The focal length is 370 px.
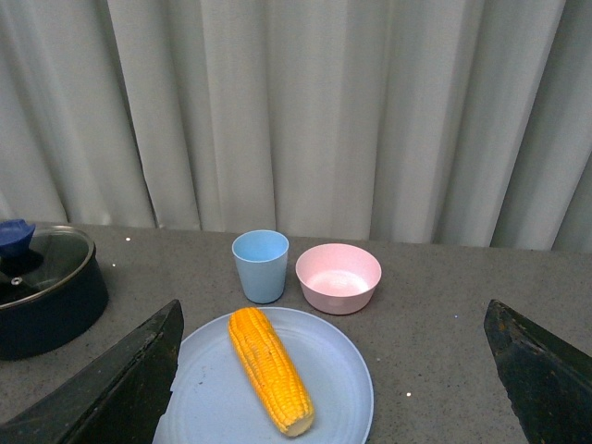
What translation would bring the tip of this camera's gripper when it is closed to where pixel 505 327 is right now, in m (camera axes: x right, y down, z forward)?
(0.044, 0.003, -0.009)

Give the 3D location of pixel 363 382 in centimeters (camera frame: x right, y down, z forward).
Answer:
(7.0, 16.5, 38.7)

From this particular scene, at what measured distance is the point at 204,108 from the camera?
588mm

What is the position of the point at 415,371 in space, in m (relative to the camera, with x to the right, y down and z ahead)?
(0.138, 0.168, 0.425)

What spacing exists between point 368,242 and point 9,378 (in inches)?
21.25

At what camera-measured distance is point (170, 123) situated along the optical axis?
1.915ft

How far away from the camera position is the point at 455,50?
1.623 feet

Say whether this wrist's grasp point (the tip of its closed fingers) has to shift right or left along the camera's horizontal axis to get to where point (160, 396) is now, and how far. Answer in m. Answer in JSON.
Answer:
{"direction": "left", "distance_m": 0.040}

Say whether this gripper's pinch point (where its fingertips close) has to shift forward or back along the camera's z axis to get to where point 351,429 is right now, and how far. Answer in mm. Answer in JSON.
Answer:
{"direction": "forward", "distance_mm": 251}

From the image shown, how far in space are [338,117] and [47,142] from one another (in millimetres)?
525

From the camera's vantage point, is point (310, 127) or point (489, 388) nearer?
point (489, 388)

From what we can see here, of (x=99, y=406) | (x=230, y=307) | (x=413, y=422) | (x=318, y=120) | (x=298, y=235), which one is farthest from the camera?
(x=298, y=235)

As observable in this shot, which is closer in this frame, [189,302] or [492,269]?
[189,302]

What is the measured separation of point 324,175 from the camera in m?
0.611

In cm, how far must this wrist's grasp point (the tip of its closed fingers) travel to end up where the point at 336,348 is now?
35.5

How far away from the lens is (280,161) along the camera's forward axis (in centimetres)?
62.6

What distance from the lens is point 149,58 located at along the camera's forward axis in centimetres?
52.4

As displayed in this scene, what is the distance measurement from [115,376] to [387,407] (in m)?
0.379

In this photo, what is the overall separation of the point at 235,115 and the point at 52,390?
424 millimetres

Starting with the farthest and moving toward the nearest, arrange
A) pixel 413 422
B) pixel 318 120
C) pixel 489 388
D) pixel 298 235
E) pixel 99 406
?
1. pixel 298 235
2. pixel 318 120
3. pixel 489 388
4. pixel 413 422
5. pixel 99 406

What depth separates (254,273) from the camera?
1.597 feet

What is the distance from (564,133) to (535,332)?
59.5 centimetres

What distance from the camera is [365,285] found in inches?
21.25

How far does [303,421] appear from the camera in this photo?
1.112ft

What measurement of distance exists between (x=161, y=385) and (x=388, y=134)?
58.0cm

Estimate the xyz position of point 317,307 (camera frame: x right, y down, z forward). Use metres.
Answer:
(0.029, 0.112, 0.508)

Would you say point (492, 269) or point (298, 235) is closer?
point (492, 269)
